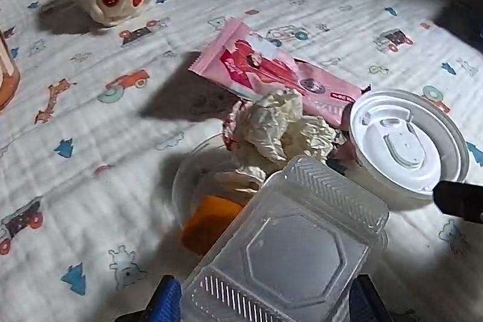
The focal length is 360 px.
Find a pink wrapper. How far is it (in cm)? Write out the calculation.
Position in the image: (239, 61)
Edges: (211, 43), (343, 117)
Span in the image = sqrt((343 - 211)**2 + (117 - 43)**2) = 151 px
Physical span ~ 10.9 cm
Distance from the camera = focal length * physical span / span in the image = 360 * 10.9 / 151 = 26.0 cm
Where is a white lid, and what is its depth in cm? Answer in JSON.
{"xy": [406, 142], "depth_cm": 25.1}
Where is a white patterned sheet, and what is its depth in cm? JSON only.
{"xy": [81, 273], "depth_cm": 18.8}
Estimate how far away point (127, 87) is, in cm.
27.3
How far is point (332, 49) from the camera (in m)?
0.322
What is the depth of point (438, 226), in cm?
22.2
